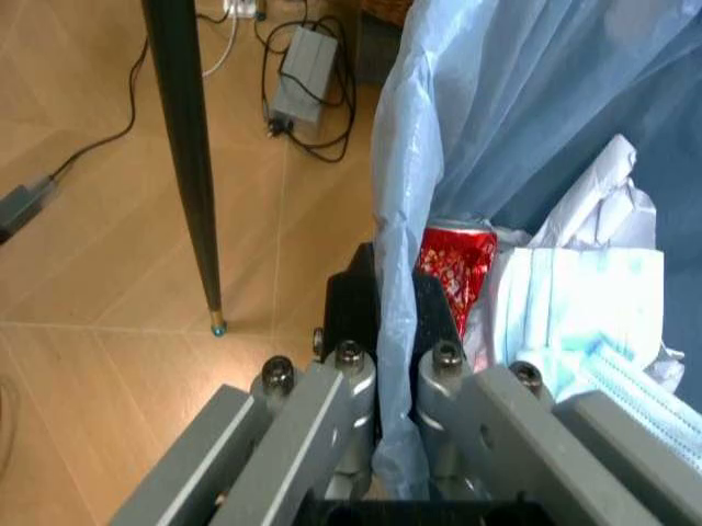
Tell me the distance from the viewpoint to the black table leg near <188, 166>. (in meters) 0.435 m.
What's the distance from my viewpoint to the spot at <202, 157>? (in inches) 17.2 in.
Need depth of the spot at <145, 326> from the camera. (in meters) 0.785 m.
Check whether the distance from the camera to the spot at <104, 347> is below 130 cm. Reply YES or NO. YES.
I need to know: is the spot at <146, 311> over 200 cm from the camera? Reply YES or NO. NO.
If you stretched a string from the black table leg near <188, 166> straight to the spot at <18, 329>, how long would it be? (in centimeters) 63.6 cm.
